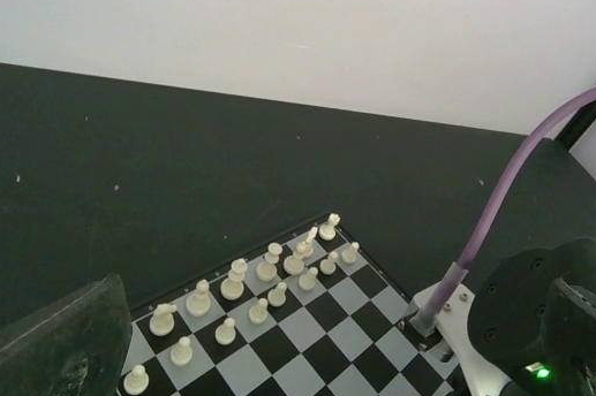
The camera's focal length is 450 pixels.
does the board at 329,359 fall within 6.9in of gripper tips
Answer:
No
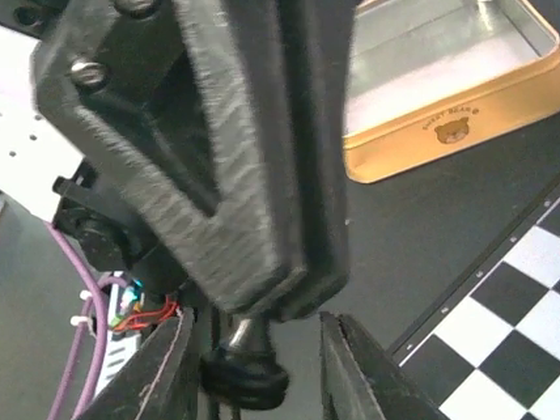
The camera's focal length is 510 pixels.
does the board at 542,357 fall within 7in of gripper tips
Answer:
No
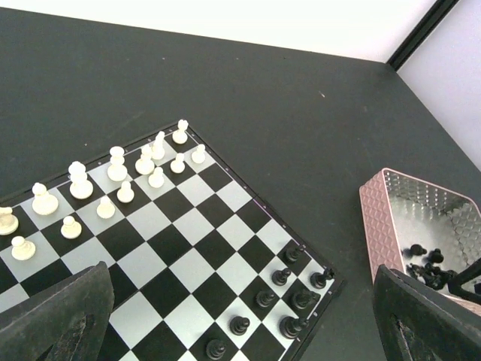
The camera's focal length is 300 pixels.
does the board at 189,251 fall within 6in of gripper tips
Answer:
No
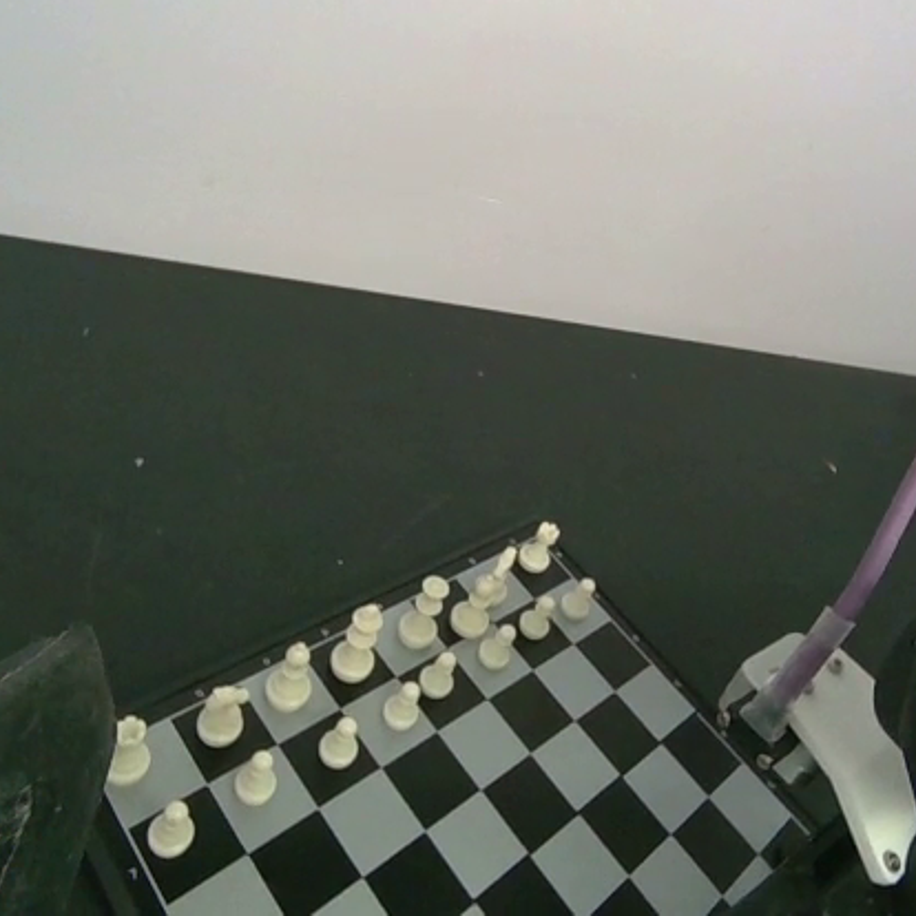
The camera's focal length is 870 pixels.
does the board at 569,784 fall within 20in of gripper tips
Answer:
Yes
